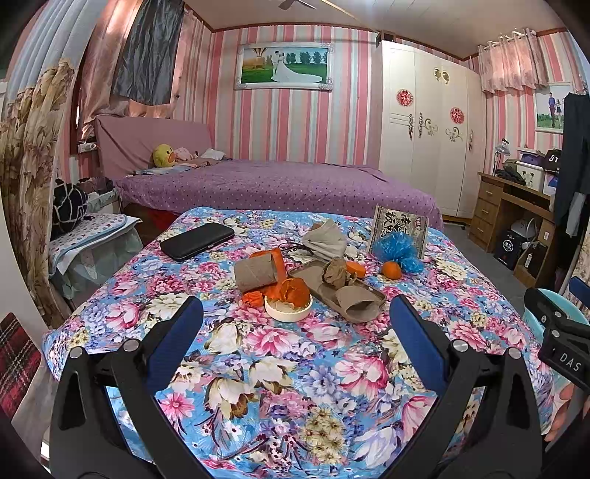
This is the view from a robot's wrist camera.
Distance from pixel column 256, row 176 to pixel column 384, row 88 (centimeters)?
About 187.1 cm.
What's the depth to the folded grey pouch located at column 326, row 238 (centimeters)?
About 43.1 cm.
Identify whichever of the small white bowl located at column 288, row 311 and the whole small orange located at column 391, row 269 lies farther from the camera.
The whole small orange.
Which object lies further away from the lens, the flattened cardboard sleeve located at column 356, row 300 or pixel column 324, row 113?
Pixel column 324, row 113.
